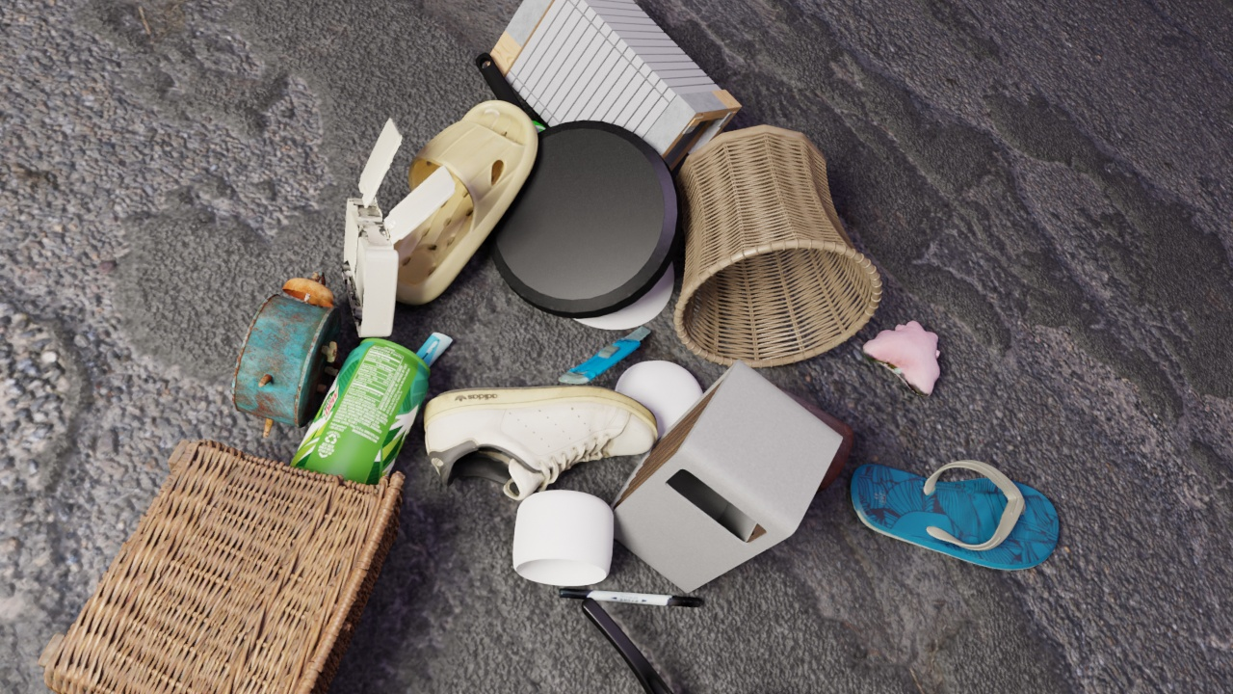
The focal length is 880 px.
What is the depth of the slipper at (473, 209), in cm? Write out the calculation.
Opposite edges: (527, 114), (396, 299)
Actual span across the line of sight: about 24.2 cm
Apparent span = sqrt((527 - 396)^2 + (299 - 114)^2) = 227 px
Depth = focal length * actual span / apparent span = 880 * 24.2 / 227 = 93.8 cm
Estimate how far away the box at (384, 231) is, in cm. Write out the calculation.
Opposite edges: (391, 119), (358, 336)
Actual span across the line of sight: about 21.5 cm
Apparent span = sqrt((391 - 358)^2 + (336 - 119)^2) = 219 px
Depth = focal length * actual span / apparent span = 880 * 21.5 / 219 = 86.4 cm
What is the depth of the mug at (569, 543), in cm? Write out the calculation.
Opposite edges: (513, 538), (613, 538)
Actual span across the line of sight: about 9.6 cm
Apparent span = 613 - 513 = 100 px
Depth = focal length * actual span / apparent span = 880 * 9.6 / 100 = 84.5 cm
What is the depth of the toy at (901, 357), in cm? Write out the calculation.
Opposite edges: (865, 343), (932, 392)
Actual span across the line of sight: about 10.6 cm
Apparent span = sqrt((932 - 865)^2 + (392 - 343)^2) = 83 px
Depth = focal length * actual span / apparent span = 880 * 10.6 / 83 = 112.4 cm
